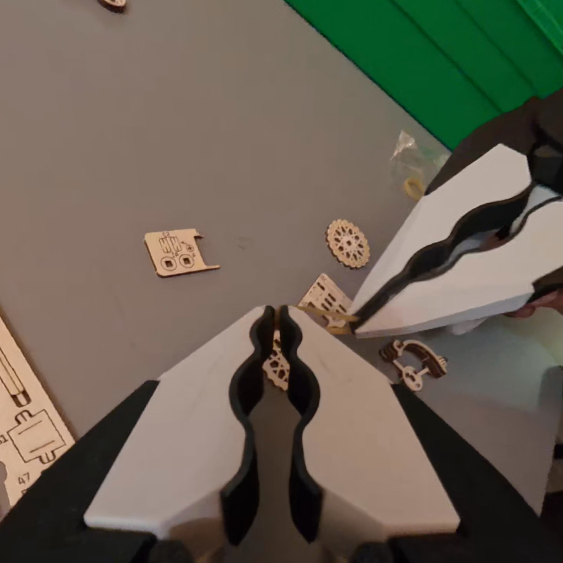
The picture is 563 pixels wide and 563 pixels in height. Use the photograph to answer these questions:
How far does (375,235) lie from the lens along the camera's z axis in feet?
0.913

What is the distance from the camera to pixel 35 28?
8.16 inches

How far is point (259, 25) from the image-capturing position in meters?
0.312

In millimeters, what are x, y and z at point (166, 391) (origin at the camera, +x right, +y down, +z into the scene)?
(-26, 26, 88)

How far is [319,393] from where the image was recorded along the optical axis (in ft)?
0.290

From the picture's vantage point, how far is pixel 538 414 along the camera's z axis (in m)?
0.289

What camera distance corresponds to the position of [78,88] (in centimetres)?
20.5

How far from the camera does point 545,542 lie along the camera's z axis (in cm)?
5.7

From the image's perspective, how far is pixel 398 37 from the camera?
33.9cm

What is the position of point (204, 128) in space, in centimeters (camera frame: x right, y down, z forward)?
(-4.3, -8.2, 23.7)

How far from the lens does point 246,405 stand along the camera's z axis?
0.327 ft

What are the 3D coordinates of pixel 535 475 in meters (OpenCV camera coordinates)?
(0.178, 0.137, 0.258)
